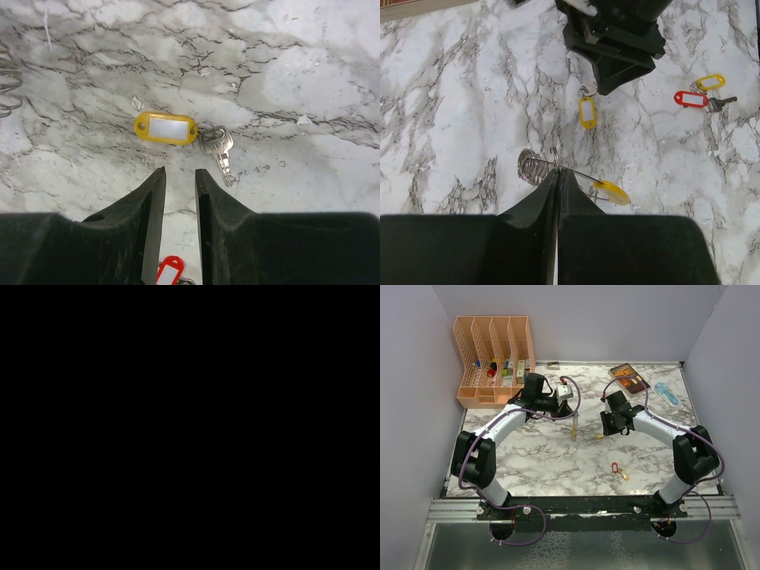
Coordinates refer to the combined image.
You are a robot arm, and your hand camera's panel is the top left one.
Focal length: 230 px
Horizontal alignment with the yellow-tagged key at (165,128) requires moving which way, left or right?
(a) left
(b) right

a

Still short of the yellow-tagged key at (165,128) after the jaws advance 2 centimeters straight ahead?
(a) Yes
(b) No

a

